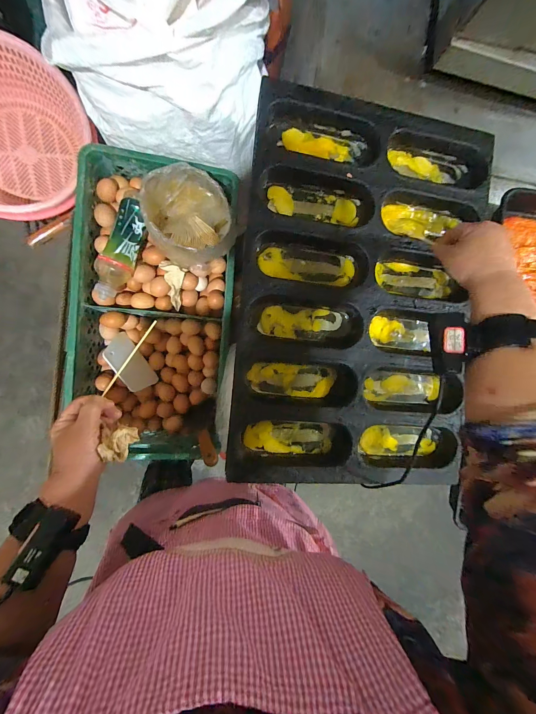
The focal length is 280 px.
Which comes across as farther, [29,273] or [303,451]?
[29,273]

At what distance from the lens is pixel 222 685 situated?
166 mm

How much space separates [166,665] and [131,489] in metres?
1.137

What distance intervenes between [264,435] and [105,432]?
0.752 ft

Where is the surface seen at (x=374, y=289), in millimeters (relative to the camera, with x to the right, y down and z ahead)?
(165, -105, 433)

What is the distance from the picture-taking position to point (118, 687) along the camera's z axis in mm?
169

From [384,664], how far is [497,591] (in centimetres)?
9.4

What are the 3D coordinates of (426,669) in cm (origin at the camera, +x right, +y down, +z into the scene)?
(10.1, 19.9, 17.8)

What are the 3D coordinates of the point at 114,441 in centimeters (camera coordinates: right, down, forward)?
(-19.5, 10.8, 35.5)

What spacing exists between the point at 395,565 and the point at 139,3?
1.874 meters

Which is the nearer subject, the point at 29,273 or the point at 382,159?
the point at 382,159

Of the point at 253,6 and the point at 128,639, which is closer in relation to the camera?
the point at 128,639

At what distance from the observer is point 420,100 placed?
1.692 ft

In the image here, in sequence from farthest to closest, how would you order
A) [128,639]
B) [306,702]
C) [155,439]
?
[155,439] → [128,639] → [306,702]

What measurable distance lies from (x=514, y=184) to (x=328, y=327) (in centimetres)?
46.1

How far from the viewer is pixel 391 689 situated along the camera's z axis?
0.171m

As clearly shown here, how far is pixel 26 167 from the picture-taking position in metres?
0.744

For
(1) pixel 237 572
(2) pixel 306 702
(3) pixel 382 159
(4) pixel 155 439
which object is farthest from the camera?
(4) pixel 155 439

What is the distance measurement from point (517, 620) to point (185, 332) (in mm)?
670

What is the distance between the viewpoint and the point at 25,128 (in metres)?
0.730

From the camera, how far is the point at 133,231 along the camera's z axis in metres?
0.584

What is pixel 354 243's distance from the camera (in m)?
0.449

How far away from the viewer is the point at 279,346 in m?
0.468
